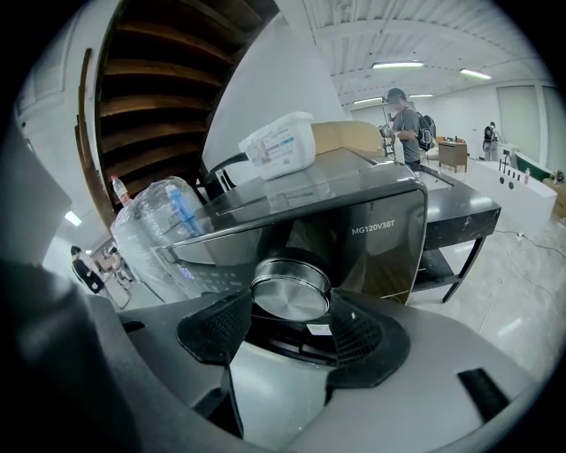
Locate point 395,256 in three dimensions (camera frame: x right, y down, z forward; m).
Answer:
(0.069, 0.020, 0.072)

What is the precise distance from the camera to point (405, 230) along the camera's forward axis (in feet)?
0.207

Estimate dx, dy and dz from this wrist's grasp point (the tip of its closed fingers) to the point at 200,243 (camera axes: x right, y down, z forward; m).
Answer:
(-0.075, -0.036, 0.003)

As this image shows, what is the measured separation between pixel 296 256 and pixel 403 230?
68 millimetres

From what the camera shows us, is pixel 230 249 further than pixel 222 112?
No

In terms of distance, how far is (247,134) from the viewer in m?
1.288

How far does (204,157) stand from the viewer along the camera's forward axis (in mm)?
1504

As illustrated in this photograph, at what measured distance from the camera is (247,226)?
0.299ft

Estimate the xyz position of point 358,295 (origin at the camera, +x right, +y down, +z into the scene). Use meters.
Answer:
(0.043, 0.043, 0.071)

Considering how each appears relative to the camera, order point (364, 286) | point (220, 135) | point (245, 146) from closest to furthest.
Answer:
point (364, 286) < point (245, 146) < point (220, 135)

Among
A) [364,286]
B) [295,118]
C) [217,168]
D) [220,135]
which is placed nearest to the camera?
[364,286]

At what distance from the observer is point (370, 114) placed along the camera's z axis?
4096 mm

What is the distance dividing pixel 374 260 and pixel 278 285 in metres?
0.065

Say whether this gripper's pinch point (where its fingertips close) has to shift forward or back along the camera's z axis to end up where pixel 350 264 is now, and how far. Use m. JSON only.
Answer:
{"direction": "back", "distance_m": 0.023}

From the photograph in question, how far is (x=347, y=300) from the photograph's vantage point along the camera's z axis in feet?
0.224

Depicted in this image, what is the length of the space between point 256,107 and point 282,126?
57.28 inches

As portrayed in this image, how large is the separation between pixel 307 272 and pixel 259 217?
0.163ft

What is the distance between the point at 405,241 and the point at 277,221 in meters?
0.084

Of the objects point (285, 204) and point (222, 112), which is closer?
point (285, 204)

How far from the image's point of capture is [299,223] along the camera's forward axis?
0.261 ft

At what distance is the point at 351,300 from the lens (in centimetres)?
6.7

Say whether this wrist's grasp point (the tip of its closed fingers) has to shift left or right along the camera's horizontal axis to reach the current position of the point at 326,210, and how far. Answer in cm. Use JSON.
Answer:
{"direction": "right", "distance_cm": 2.8}

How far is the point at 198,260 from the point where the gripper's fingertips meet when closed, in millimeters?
89

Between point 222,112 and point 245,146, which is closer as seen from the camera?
point 245,146

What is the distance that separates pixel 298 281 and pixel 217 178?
4.135ft

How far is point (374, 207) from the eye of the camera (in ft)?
0.207

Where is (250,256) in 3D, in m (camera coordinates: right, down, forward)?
(-0.029, 0.023, 0.097)
